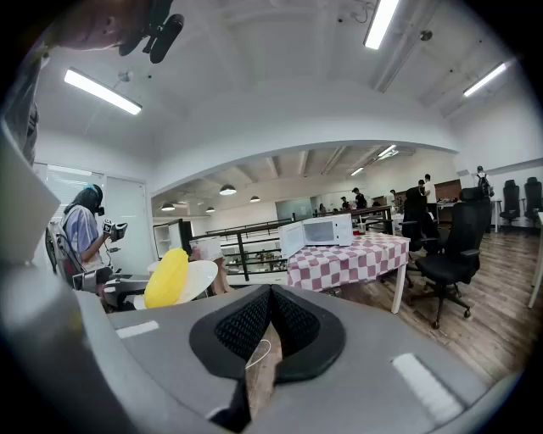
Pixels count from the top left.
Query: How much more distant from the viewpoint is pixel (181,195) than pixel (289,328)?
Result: 506cm
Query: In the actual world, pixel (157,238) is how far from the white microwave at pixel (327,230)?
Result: 203cm
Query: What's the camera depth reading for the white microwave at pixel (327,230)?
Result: 108cm
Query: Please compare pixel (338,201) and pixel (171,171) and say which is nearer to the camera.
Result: pixel (171,171)
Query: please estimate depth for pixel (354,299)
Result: 118cm
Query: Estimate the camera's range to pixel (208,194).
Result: 558cm
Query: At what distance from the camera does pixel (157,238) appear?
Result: 135cm
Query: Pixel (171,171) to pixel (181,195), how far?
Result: 365cm
